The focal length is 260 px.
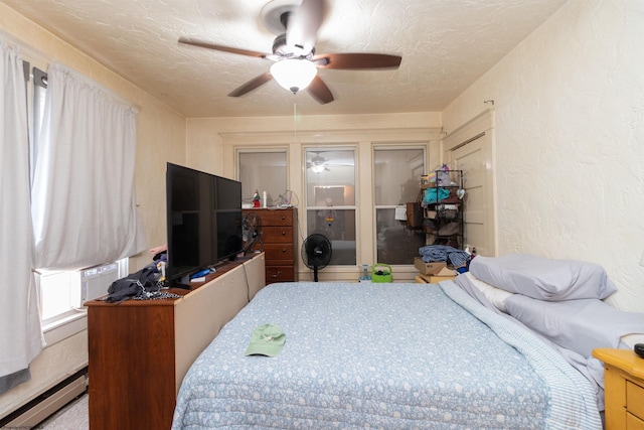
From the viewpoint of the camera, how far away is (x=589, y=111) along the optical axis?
4.66 feet

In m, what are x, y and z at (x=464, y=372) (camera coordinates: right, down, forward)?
(0.56, 0.62, 1.02)

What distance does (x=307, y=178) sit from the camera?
141 inches

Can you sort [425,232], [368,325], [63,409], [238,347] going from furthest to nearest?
[425,232], [63,409], [368,325], [238,347]

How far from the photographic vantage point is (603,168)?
136 cm

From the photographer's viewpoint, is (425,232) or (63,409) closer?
(63,409)

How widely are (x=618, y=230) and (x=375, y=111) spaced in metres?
2.53

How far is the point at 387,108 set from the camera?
3.15m

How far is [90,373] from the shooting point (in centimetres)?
114

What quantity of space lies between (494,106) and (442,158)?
3.68 feet

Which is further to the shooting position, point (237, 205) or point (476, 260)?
point (237, 205)

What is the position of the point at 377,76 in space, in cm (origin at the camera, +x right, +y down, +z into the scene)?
(52, -129, 238)

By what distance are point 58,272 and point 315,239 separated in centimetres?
217

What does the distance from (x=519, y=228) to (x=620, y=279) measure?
751 mm

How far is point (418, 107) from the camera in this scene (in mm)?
3141

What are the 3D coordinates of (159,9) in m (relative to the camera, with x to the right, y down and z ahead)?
(-1.00, -1.27, 1.59)

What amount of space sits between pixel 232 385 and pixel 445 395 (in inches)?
32.2

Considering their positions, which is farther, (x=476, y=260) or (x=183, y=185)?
(x=476, y=260)

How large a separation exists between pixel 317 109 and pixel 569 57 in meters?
2.26

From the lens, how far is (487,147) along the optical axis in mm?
2371

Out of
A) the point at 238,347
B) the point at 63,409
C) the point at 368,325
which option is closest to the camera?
the point at 238,347

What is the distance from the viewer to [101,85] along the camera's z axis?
2.09 meters

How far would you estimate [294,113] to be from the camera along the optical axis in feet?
10.9
